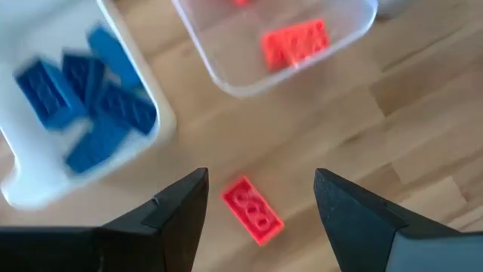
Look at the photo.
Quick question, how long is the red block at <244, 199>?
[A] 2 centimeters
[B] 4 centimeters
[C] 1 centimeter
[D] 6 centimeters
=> [D] 6 centimeters
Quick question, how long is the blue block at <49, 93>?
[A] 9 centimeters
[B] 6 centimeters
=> [B] 6 centimeters
